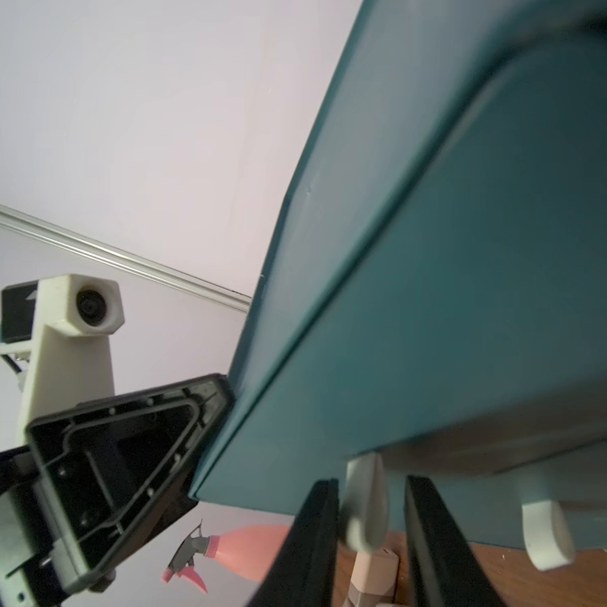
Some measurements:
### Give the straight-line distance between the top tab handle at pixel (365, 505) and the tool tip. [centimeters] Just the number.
1.0

